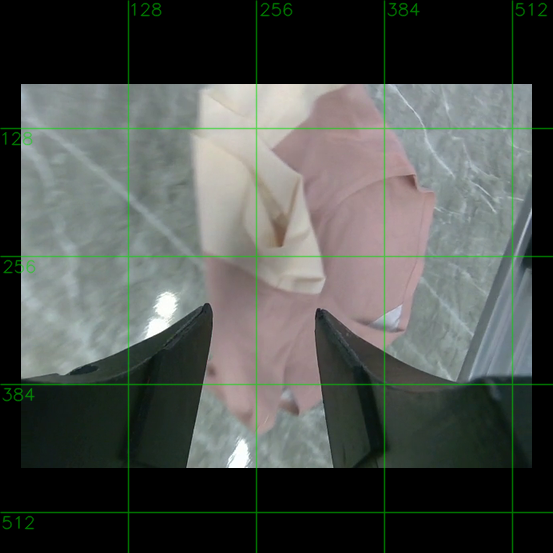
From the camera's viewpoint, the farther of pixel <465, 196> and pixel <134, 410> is pixel <465, 196>.
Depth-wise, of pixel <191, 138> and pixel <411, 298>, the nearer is pixel <191, 138>.
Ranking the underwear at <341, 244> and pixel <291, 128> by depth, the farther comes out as the underwear at <341, 244>.
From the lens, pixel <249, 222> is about 24.2cm away.
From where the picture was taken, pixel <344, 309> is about 27.4cm away.
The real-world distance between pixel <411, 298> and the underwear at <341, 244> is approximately 8.4cm.
